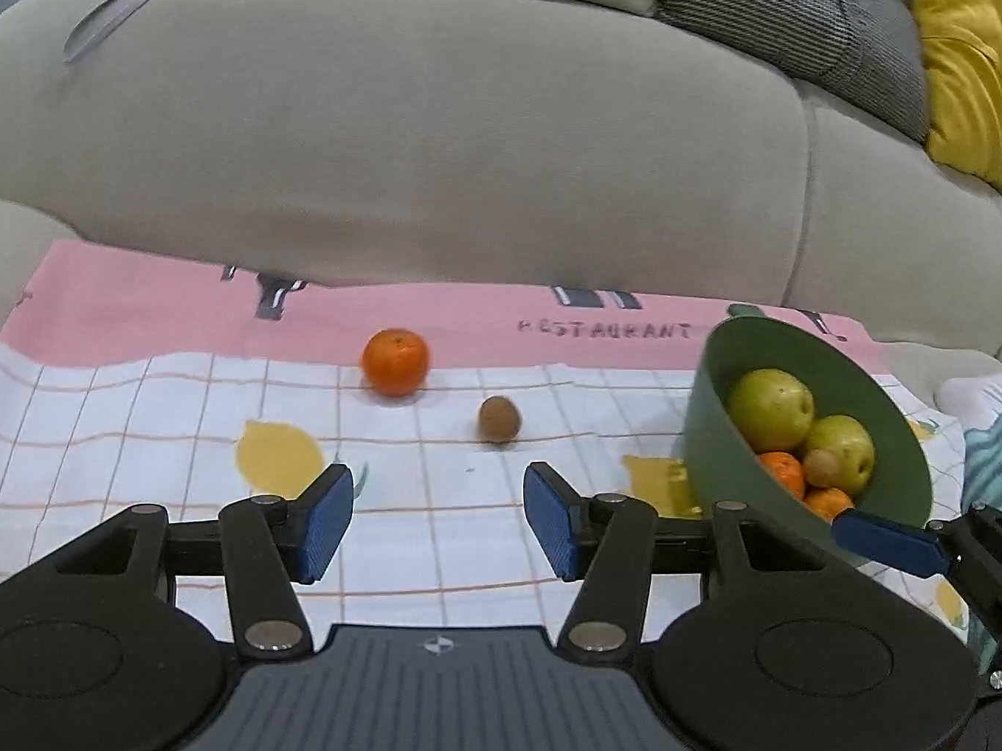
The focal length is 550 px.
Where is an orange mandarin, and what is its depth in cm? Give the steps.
Position in the image: (394, 361)
Edge pixels: (378, 395), (411, 331)
Apparent span = sqrt((411 - 378)^2 + (395 - 331)^2) = 72 px
Real span ≈ 4.6 cm
Depth = focal length * real span / apparent span = 550 * 4.6 / 72 = 35.1 cm
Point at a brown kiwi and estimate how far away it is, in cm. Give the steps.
Position in the image: (499, 419)
Edge pixels: (499, 395), (499, 445)
Apparent span = 445 - 395 = 50 px
Real span ≈ 3.0 cm
Depth = focal length * real span / apparent span = 550 * 3.0 / 50 = 33.0 cm
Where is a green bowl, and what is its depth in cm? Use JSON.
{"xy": [878, 412], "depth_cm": 31.0}
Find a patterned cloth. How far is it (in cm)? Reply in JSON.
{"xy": [139, 412], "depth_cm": 30.7}
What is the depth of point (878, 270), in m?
0.550
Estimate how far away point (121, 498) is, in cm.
26.1
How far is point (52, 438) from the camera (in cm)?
29.5
